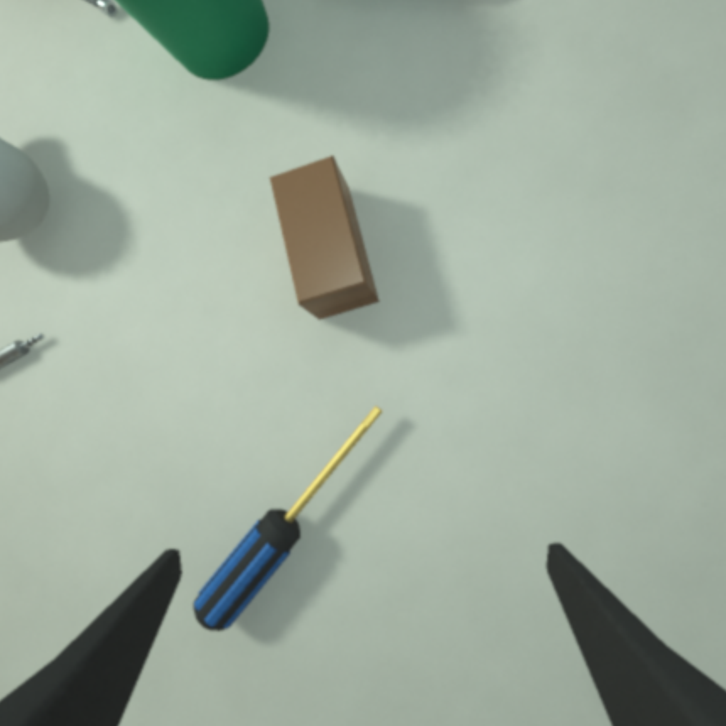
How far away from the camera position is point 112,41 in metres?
0.294

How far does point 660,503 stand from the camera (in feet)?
0.644

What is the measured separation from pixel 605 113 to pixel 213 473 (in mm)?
263

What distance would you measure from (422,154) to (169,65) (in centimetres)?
16.9

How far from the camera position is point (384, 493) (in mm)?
222

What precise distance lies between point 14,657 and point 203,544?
0.115m

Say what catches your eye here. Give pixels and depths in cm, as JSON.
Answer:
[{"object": "bolt", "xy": [102, 4], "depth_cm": 28.8}, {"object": "plug", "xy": [4, 357], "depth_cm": 26.7}, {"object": "block", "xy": [323, 238], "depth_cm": 21.0}, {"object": "screwdriver", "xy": [262, 551], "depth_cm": 21.0}]

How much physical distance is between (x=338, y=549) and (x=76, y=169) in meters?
0.265

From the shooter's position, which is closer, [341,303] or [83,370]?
[341,303]

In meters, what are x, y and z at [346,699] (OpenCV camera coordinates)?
(-0.007, 0.148, 0.213)

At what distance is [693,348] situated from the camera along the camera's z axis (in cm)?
20.1

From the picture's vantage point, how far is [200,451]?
24.4cm

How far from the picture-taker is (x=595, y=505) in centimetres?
20.2

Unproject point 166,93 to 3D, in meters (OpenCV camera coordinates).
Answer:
(-0.116, -0.160, 0.280)

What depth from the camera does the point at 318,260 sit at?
20.9 centimetres

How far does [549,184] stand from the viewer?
224mm
